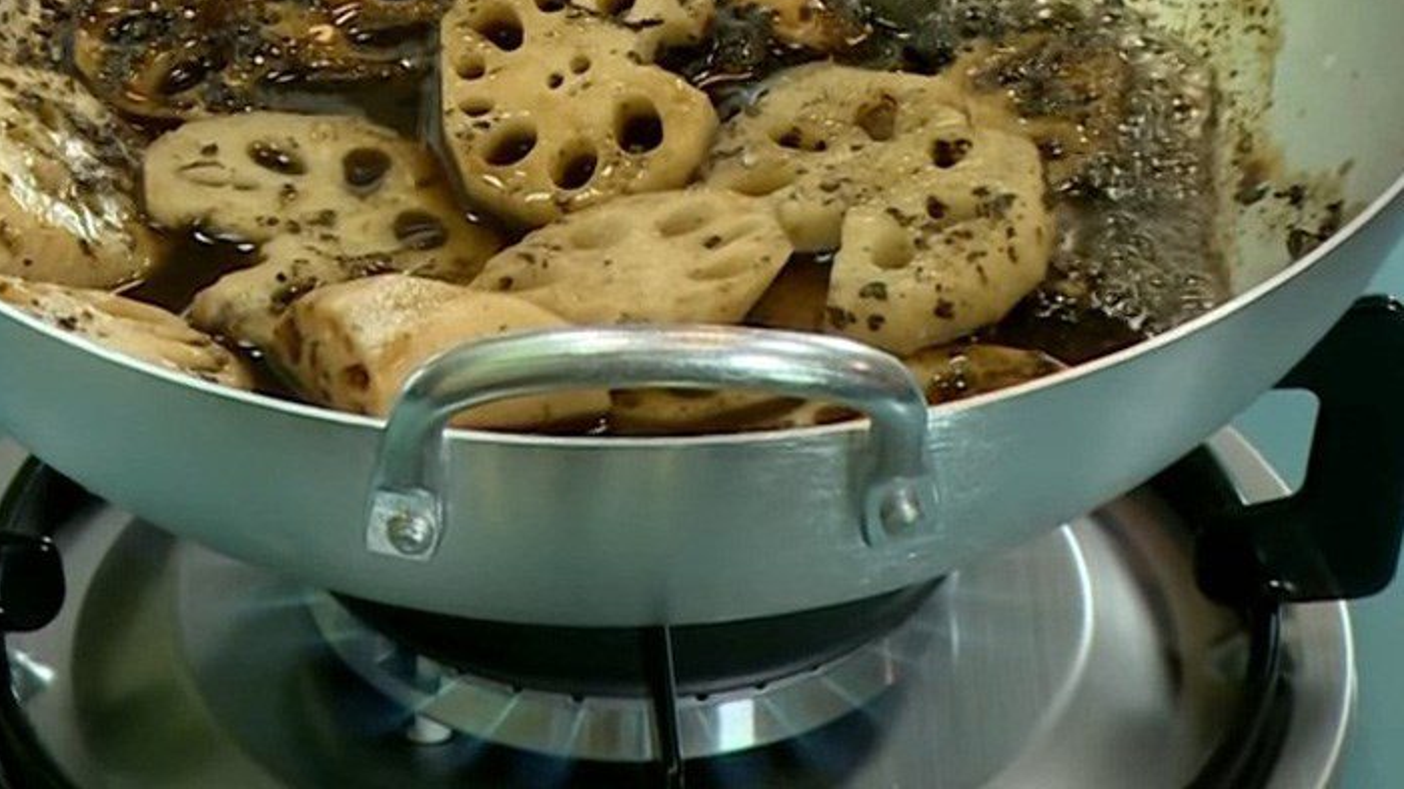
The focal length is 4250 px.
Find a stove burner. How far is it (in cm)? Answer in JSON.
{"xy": [621, 675], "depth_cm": 73.9}
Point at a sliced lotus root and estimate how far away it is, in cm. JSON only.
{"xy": [259, 11], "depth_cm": 85.5}
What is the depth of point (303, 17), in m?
0.852
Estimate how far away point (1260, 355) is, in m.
0.664
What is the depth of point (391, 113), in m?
0.832
